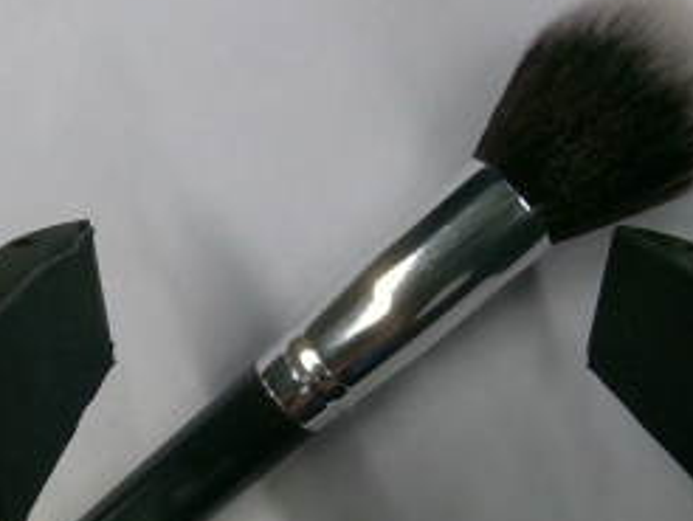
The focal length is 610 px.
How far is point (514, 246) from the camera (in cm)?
9.7
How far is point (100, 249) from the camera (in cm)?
12.8
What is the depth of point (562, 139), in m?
0.091
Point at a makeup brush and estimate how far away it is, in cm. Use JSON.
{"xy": [607, 125], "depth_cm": 8.9}
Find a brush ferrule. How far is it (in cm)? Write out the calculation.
Location: (474, 240)
Edges: (285, 412), (516, 197)
Span in pixels = sqrt((516 - 285)**2 + (412 - 197)**2) = 316 px
Physical span ~ 5.2 cm
Distance = focal length * physical span / span in pixels = 610 * 5.2 / 316 = 10.0 cm
